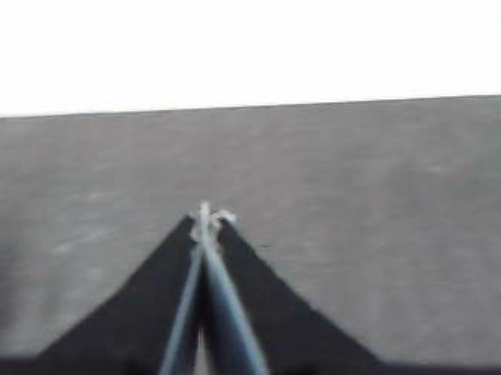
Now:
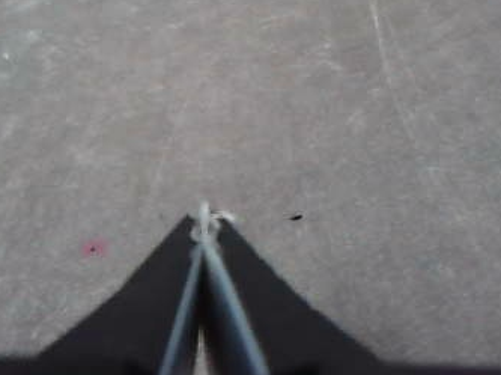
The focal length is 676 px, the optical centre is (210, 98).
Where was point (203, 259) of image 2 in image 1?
on the gripper
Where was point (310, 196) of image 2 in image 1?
out of view
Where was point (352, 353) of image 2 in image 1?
on the gripper
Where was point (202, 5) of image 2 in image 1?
hidden
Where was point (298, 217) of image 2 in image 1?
out of view
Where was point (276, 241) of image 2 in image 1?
out of view
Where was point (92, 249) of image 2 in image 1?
out of view
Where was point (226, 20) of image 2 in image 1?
hidden
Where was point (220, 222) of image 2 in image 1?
on the gripper
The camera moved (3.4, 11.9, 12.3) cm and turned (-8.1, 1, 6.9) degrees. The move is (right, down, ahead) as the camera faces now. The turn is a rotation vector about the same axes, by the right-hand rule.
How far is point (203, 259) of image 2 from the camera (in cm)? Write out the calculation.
Match in image 1: it moves with the camera, so can't triangulate
Depth: about 10.9 cm
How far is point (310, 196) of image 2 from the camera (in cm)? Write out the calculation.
Match in image 1: out of view, so can't triangulate
Depth: about 29.9 cm
